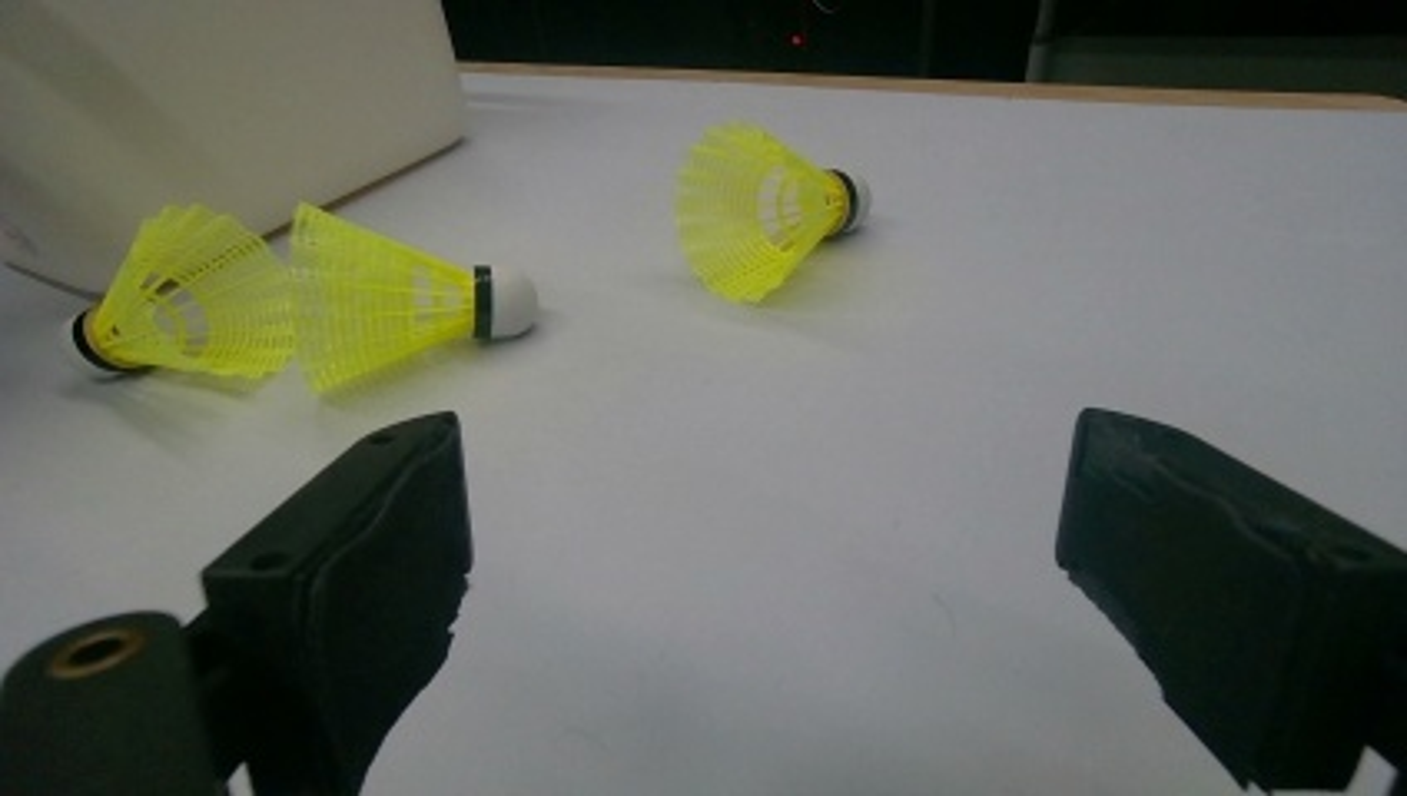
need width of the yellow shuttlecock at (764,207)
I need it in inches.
I'd say 2.3 in.
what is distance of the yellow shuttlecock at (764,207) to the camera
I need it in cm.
Somewhere near 30.1 cm.
